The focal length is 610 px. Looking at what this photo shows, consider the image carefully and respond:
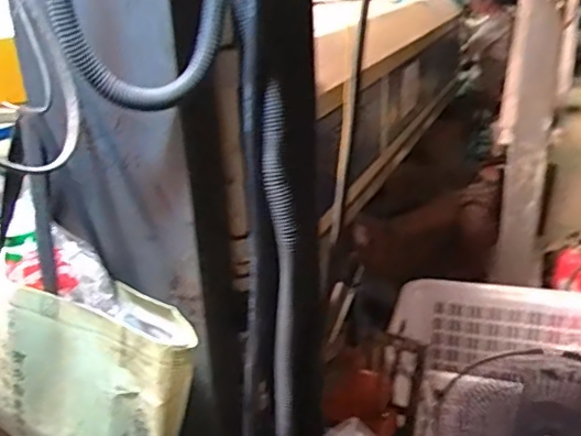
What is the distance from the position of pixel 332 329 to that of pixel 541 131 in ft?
4.126

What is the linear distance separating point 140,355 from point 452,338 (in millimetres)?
2039

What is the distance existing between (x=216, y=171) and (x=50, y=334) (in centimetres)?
26.5

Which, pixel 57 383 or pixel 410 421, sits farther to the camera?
pixel 410 421

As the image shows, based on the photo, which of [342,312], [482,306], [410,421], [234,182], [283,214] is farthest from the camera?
[482,306]

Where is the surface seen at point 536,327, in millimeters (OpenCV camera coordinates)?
(909, 409, 2330)

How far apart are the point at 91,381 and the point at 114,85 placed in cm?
27.3

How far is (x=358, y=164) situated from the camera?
93.86 inches

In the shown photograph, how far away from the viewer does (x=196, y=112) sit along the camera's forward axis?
26.87 inches

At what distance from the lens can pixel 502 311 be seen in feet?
7.690

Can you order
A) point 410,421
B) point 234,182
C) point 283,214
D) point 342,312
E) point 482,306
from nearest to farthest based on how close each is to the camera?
1. point 283,214
2. point 234,182
3. point 342,312
4. point 410,421
5. point 482,306

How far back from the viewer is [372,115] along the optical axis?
243.6 centimetres

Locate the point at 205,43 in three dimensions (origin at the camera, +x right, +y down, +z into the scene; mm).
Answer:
(-72, -145, 519)

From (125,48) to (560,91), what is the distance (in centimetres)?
217.9

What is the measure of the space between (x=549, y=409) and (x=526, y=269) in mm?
1732

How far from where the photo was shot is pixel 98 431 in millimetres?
565

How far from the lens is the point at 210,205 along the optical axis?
741 mm

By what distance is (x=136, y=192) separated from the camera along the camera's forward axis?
22.95 inches

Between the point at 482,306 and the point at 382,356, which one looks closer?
the point at 382,356

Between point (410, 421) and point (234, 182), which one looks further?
point (410, 421)

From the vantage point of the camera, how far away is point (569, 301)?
236.4 centimetres

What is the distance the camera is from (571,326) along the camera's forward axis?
2317 mm

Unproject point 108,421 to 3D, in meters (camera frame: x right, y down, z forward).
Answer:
(-0.173, 0.193, 0.565)
